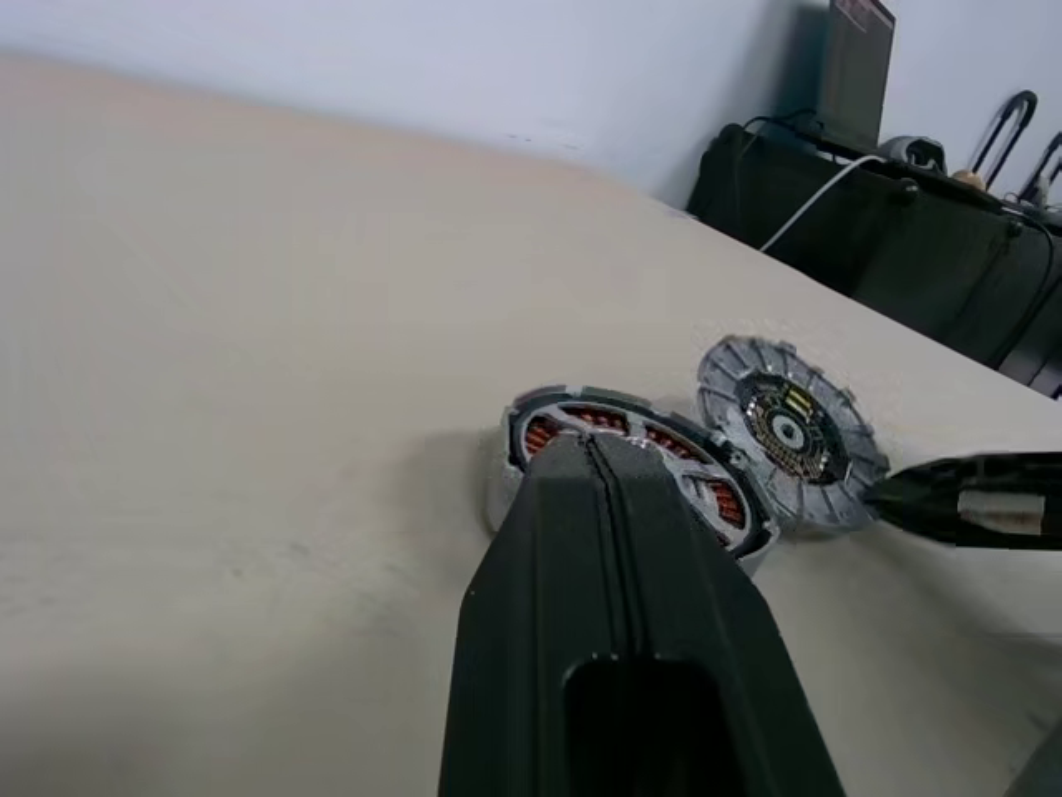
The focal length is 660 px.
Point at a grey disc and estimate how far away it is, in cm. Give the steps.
Location: (802, 432)
Opposite edges: (726, 339), (864, 523)
Size in the image = sqrt((864 - 726)**2 + (523 - 339)**2) = 230 px
True size ~ 9.2 cm
Distance = focal length * true size / size in the image = 660 * 9.2 / 230 = 26.4 cm
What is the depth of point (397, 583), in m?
0.17
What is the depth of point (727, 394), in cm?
27.0
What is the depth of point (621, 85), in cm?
81.7
